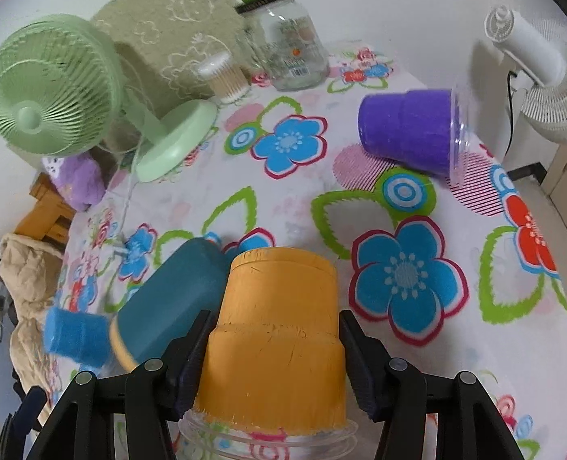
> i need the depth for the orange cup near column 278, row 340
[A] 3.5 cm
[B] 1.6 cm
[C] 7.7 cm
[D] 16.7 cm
[C]
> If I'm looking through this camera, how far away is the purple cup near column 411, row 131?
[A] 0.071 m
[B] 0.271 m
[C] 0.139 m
[C]
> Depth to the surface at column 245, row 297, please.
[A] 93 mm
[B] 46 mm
[A]
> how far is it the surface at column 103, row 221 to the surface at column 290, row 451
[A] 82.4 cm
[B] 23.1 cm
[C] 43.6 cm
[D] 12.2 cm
[C]
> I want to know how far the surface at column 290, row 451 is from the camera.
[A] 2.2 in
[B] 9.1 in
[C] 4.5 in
[C]
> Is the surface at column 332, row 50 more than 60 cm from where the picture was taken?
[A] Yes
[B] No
[B]
